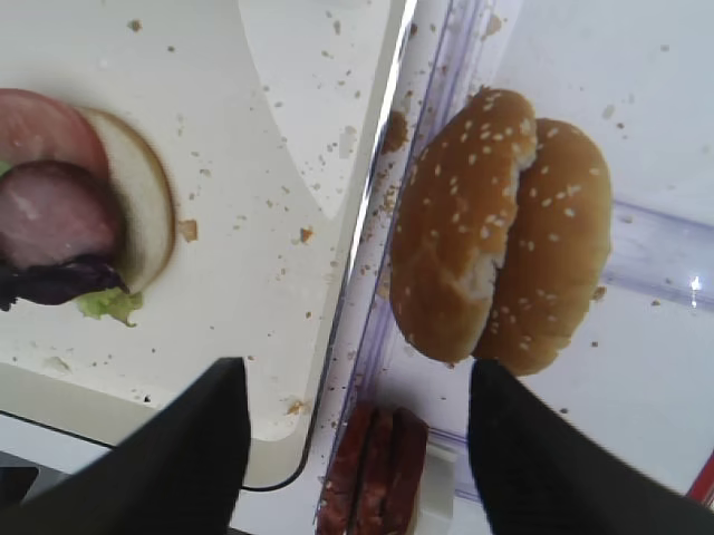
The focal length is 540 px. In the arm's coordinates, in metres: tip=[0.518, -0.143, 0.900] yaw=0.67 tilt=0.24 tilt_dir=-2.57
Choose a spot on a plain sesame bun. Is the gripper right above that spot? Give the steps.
Plain sesame bun: pixel (457, 206)
Spot straight below the gripper: (397, 300)
Offset right in the picture ≈ 0.016 m
Offset up in the picture ≈ 0.033 m
Picture right, in the arm's axes = (cos(yaw), sin(yaw)) = (cos(0.67), sin(0.67)) = (0.784, 0.621)
Picture up, in the arm's axes = (-sin(yaw), cos(yaw)) = (-0.621, 0.784)
Move = offset right × picture right + offset up × picture up = 0.016 × (0.784, 0.621) + 0.033 × (-0.621, 0.784) = (-0.008, 0.036) m
Goal = tip + move = (0.518, -0.143) + (-0.008, 0.036) = (0.510, -0.107) m
Length of the move = √((-0.008)² + 0.036²) = 0.037 m
Lined up (within 0.02 m)? 0.037 ≥ 0.02, so no
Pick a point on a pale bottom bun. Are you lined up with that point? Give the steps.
Pale bottom bun: pixel (137, 177)
Spot straight below the gripper: (397, 300)
Offset right in the picture ≈ -0.123 m
Offset up in the picture ≈ 0.018 m
Picture right, in the arm's axes = (cos(yaw), sin(yaw)) = (cos(0.67), sin(0.67)) = (0.784, 0.621)
Picture up, in the arm's axes = (-sin(yaw), cos(yaw)) = (-0.621, 0.784)
Move = offset right × picture right + offset up × picture up = -0.123 × (0.784, 0.621) + 0.018 × (-0.621, 0.784) = (-0.108, -0.062) m
Goal = tip + move = (0.518, -0.143) + (-0.108, -0.062) = (0.410, -0.205) m
Length of the move = √((-0.108)² + (-0.062)²) = 0.125 m
Lined up (within 0.02 m)? 0.125 ≥ 0.02, so no
